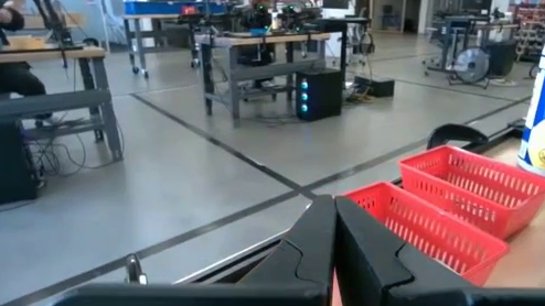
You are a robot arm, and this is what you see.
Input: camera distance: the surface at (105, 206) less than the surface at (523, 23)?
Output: Yes
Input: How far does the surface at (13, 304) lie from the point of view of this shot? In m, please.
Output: 1.53 m
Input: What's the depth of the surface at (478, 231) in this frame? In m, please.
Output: 0.30 m
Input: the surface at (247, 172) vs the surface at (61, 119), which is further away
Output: The surface at (61, 119)
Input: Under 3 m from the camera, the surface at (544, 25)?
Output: No
